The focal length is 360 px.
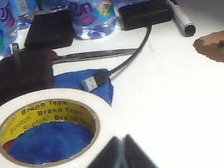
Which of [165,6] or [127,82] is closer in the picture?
[127,82]

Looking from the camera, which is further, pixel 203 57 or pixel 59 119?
pixel 203 57

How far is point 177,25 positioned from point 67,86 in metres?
0.205

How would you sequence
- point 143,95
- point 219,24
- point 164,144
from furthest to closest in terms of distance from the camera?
point 219,24 → point 143,95 → point 164,144

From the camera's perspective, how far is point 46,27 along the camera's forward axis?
0.564 meters

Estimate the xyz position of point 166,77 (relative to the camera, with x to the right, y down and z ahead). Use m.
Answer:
(0.063, -0.007, 0.417)

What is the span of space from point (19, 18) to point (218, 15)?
0.323 metres

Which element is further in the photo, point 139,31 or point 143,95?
point 139,31

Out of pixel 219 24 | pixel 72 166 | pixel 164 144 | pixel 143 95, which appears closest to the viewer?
pixel 72 166

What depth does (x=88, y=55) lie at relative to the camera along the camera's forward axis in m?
0.497

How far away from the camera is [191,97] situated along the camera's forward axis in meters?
0.377

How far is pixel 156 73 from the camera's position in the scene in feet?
1.401

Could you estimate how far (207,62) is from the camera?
0.425 m

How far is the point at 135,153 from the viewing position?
0.088 metres

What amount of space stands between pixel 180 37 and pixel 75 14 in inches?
6.06

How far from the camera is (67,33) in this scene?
53.9cm

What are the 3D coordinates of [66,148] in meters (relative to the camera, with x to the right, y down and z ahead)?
(-0.038, 0.053, 0.306)

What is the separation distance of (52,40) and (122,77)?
0.151m

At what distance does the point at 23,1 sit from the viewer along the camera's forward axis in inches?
23.70

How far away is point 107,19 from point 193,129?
24.8 cm

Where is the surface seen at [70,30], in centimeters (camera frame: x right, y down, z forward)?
(-6.3, -8.0, 54.6)

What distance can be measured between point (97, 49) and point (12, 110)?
0.671 ft

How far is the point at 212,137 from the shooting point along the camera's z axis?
1.078 ft
